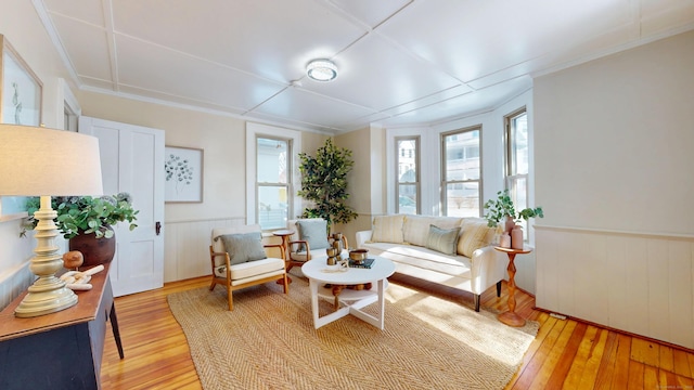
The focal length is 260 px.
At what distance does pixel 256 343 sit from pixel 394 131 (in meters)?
3.90

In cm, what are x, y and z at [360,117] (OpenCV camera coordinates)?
(22, -127, 431)

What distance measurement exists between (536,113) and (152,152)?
4480mm

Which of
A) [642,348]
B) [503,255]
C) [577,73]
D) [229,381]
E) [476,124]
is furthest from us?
[476,124]

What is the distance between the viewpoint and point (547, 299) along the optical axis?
2.71 m

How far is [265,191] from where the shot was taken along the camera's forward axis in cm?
451

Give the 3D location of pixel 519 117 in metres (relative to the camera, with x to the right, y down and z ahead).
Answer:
(2.23, -1.00, 3.39)

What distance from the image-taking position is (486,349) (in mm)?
2055

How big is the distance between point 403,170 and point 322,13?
3.34 metres

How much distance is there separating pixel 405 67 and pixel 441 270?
220 centimetres

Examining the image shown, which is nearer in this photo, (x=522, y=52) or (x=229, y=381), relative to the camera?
(x=229, y=381)

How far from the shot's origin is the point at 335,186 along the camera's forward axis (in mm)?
4820

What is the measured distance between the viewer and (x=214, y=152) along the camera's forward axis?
392cm

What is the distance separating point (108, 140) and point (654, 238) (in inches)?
213

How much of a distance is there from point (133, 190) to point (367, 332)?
314cm

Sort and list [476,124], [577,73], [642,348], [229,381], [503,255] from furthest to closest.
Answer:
[476,124]
[503,255]
[577,73]
[642,348]
[229,381]

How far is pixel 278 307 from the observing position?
111 inches

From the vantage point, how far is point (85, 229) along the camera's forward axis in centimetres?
184

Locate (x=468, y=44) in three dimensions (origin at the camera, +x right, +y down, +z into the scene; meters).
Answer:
(1.03, -1.26, 2.21)

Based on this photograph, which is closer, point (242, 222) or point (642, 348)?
point (642, 348)

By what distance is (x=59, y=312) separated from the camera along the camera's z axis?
3.65ft

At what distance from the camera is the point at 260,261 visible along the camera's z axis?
3119 mm

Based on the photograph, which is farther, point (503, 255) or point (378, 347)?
point (503, 255)
